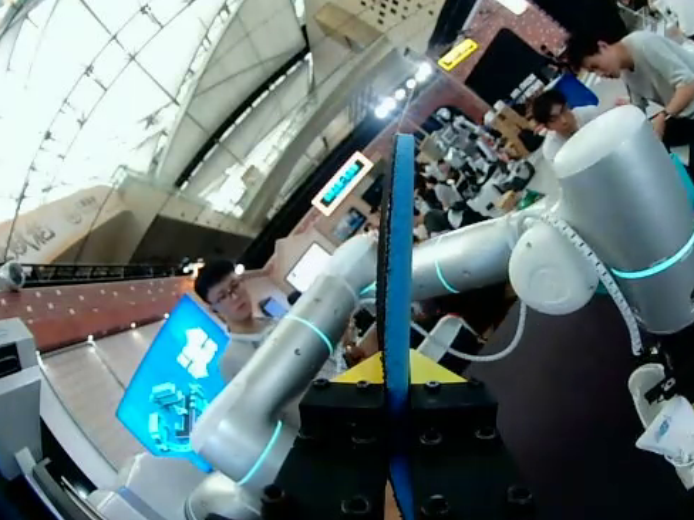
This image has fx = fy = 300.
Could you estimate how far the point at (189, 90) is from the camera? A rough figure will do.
It's about 402 cm away.
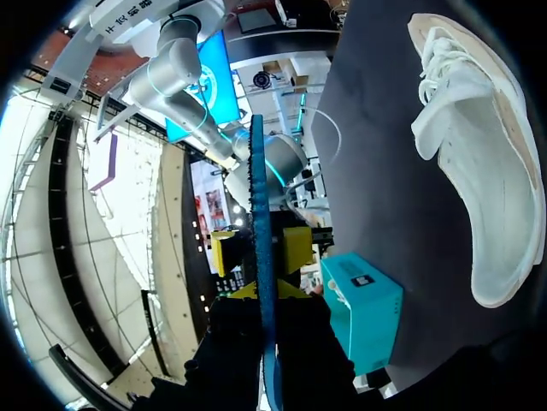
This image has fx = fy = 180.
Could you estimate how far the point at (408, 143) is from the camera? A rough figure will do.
It's about 23 cm away.
